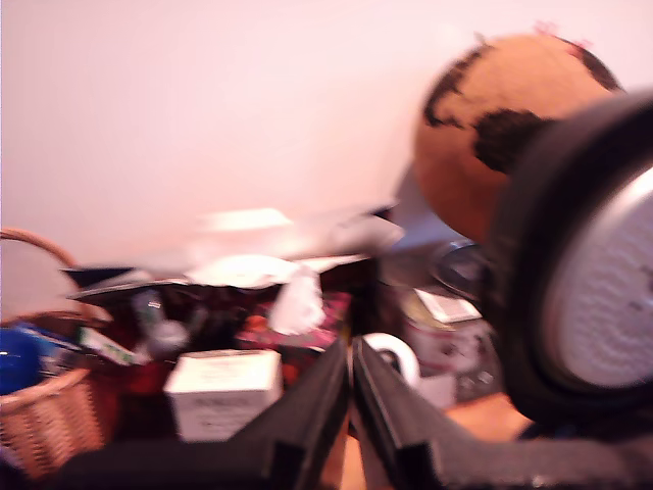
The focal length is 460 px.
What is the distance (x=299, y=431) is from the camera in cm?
8.2

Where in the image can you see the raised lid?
(582, 297)

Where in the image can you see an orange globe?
(500, 123)

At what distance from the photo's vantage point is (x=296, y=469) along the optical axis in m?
0.067

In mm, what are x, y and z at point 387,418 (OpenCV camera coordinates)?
(11, 32, 86)

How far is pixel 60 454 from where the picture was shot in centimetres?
46.6

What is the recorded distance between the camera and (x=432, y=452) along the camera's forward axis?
5.6cm

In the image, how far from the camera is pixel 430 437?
78 mm

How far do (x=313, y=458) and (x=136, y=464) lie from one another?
3.3 cm

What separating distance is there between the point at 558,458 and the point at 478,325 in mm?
568

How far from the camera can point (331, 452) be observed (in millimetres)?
96

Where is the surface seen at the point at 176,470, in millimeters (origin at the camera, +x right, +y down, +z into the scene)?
(-18, 27, 54)

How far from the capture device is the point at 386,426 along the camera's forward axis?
0.273 ft

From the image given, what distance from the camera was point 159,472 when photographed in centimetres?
5.4
